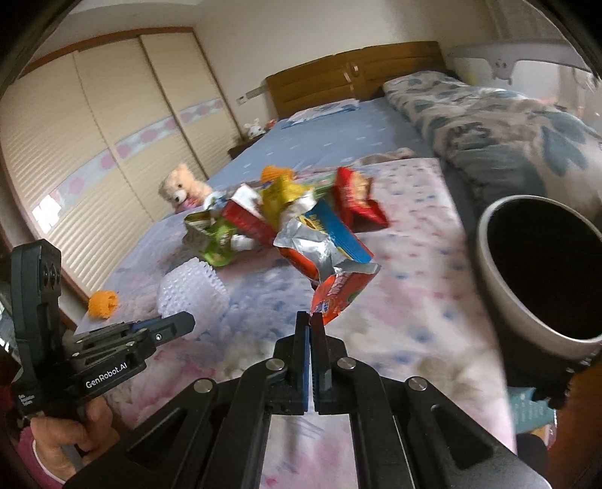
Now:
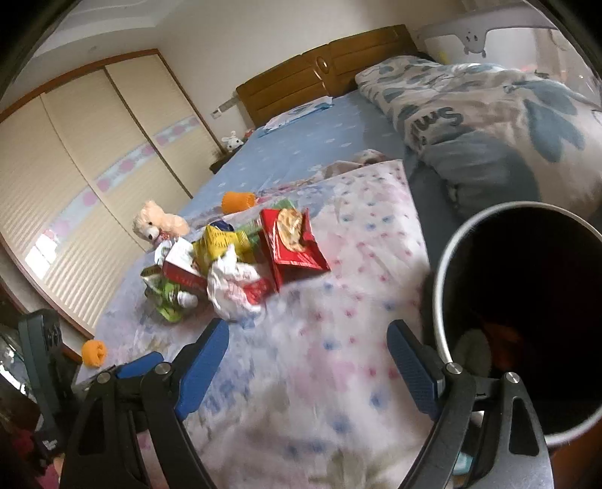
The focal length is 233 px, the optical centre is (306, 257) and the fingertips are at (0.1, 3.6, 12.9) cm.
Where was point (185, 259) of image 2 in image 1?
[249, 203]
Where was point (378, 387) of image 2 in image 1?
[447, 306]
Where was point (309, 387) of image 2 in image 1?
[386, 309]
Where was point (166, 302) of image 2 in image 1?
[215, 245]
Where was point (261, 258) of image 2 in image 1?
[329, 209]
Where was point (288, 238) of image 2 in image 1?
[357, 195]
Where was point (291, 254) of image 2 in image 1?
[359, 207]
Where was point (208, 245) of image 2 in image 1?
[280, 191]
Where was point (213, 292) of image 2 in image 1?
[285, 231]
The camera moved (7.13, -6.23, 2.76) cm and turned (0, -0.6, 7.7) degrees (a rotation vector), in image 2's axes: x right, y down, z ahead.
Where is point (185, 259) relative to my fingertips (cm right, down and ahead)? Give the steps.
Same point in image 1: (249, 203)
Lens distortion: too large to triangulate
Estimated depth ≈ 26.0 cm
Right of the camera ≈ -14.9 cm
Down from the camera ≈ 0.2 cm
From the fingertips = (right, down, depth) − fingertips = (-14.9, 0.2, 26.0) − (0.1, 3.6, 12.9) = (-15.0, -3.4, 13.1) cm
Between the fingers? no
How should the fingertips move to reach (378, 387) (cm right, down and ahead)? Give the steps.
Same point in image 1: (447, 306)
Lens distortion: too large to triangulate
Estimated depth ≈ 13.0 cm
Right of the camera ≈ 4.7 cm
Down from the camera ≈ 8.5 cm
From the fingertips = (right, down, depth) − fingertips = (4.7, 8.5, 13.0) − (0.1, 3.6, 12.9) = (4.6, 4.9, 0.1) cm
Between the fingers? no
